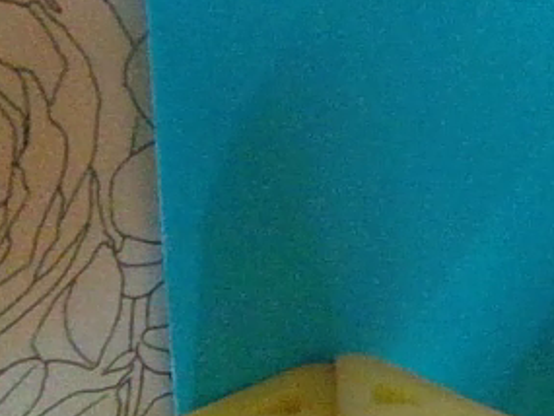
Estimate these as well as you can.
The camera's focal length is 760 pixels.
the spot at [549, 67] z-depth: 9.9 centimeters
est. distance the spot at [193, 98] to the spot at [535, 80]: 5.0 centimeters
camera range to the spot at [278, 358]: 9.0 centimeters
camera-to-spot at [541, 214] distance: 10.8 centimeters
